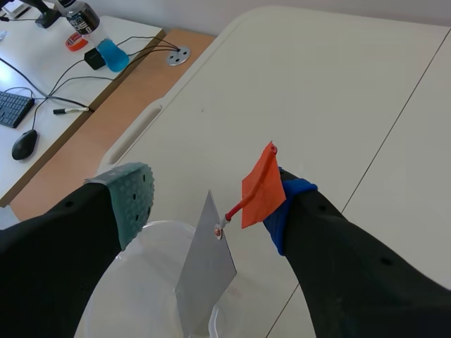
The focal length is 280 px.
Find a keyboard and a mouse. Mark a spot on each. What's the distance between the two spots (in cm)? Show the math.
Keyboard: pixel (13, 108), depth ≈ 90.0 cm
Mouse: pixel (25, 142), depth ≈ 77.5 cm
Offset in the image plane ≈ 18.4 cm
Depth offset = 90.0 - 77.5 = 12.5 cm
Straight-line distance = √(offset in the image plane² + depth offset²) = √(18.4² + 12.5²) = 22.2 cm
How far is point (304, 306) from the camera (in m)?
0.22
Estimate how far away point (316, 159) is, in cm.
27.5
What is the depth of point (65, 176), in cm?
69.6
